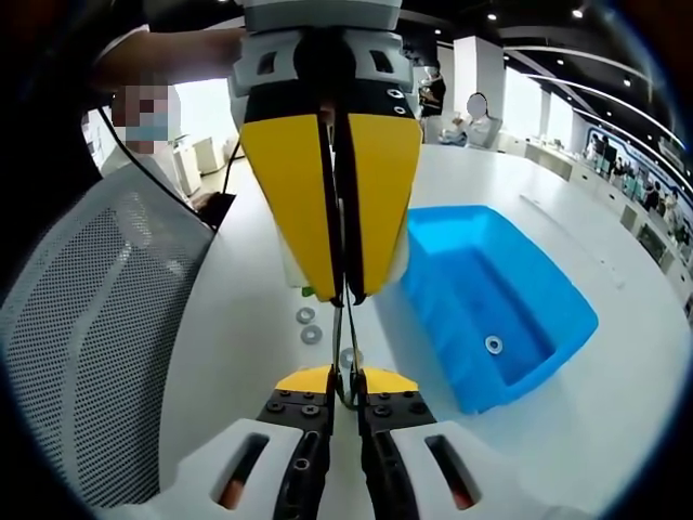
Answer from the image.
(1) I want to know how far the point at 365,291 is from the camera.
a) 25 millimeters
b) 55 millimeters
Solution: b
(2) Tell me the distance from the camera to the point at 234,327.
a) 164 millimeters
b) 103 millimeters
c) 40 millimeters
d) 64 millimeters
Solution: a
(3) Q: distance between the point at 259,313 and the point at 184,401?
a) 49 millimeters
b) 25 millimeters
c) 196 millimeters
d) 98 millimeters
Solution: d
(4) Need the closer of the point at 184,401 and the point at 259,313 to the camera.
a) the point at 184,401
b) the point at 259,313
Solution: a
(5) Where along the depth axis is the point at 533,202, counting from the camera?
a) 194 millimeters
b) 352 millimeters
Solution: b
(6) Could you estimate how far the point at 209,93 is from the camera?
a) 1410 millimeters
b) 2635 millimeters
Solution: b
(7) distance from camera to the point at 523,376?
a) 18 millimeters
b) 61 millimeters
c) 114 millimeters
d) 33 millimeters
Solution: c
